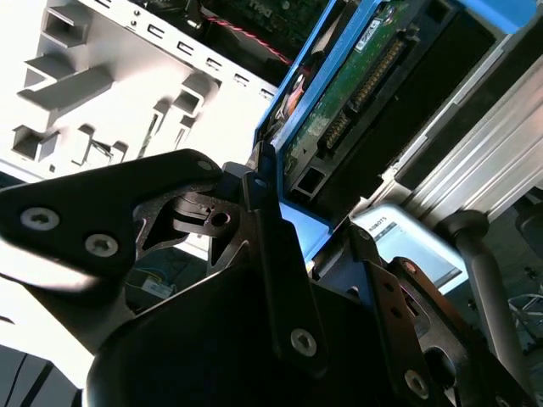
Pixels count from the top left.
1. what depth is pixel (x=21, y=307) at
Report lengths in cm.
Around 6 cm.
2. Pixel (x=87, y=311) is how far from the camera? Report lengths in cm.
Maybe 6 cm.
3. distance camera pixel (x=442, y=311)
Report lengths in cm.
I'd estimate 11 cm.
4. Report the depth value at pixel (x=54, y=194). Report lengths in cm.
It's 7 cm away.
